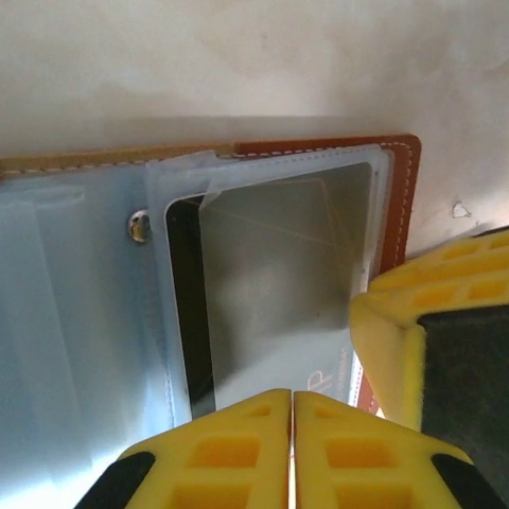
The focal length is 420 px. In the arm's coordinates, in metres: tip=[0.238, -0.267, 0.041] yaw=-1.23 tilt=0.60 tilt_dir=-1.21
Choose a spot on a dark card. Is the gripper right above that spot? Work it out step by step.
Dark card: pixel (187, 318)
Where the gripper would land: (255, 368)
Offset right in the image: about -0.016 m
Offset up in the image: about 0.021 m
Image right, in the arm's axes = (cos(yaw), sin(yaw)) = (cos(-1.23), sin(-1.23)) = (0.334, -0.942)
Image up, in the arm's axes = (-sin(yaw), cos(yaw)) = (0.942, 0.334)
Move = offset right * image right + offset up * image up = -0.016 * (0.334, -0.942) + 0.021 * (0.942, 0.334) = (0.014, 0.022) m
Target = tip + move = (0.238, -0.267) + (0.014, 0.022) = (0.252, -0.245) m
Distance to move = sqrt(0.014^2 + 0.022^2) = 0.026 m
Lined up (within 0.02 m)? 0.026 >= 0.02, so no
